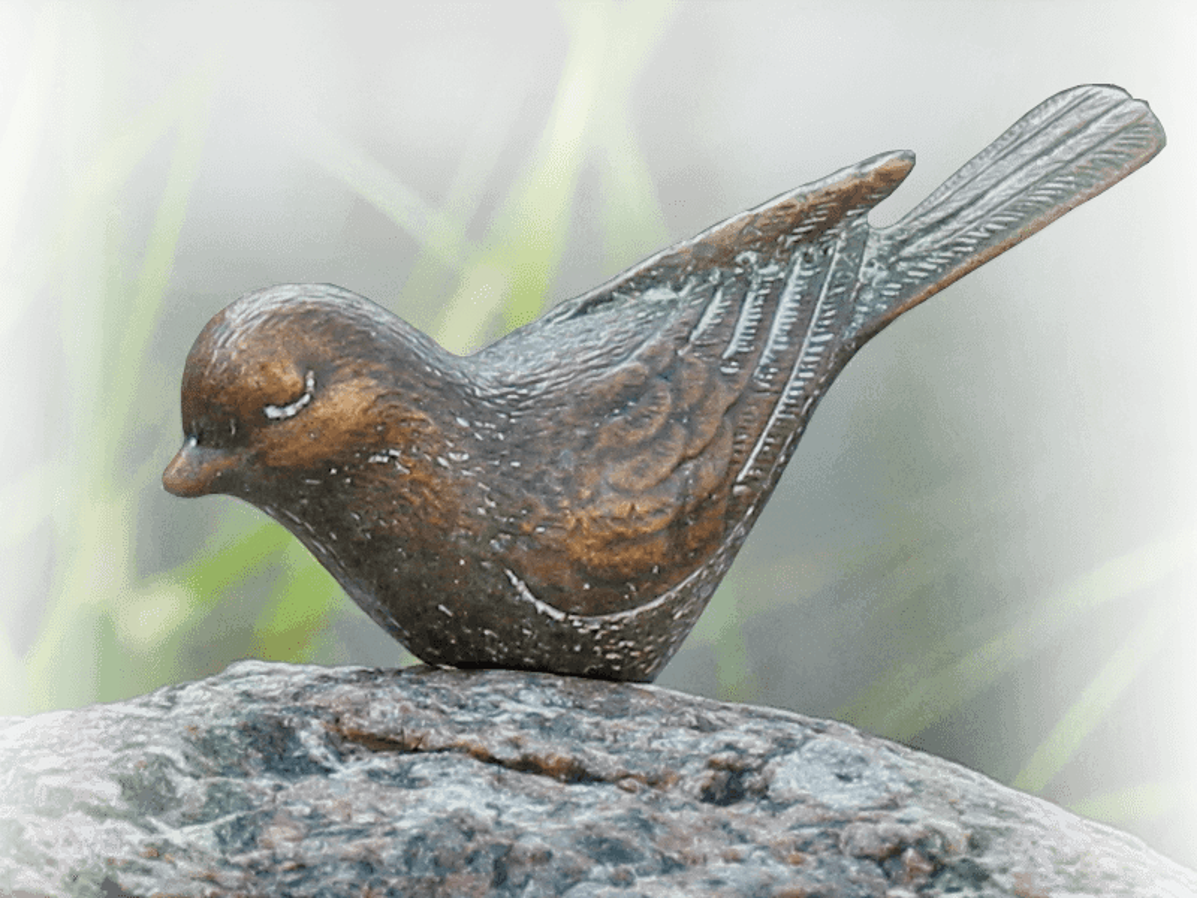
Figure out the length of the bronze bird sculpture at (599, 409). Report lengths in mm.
About 132mm, I think.
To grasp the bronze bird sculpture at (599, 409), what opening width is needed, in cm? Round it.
About 4cm, judging by the image.
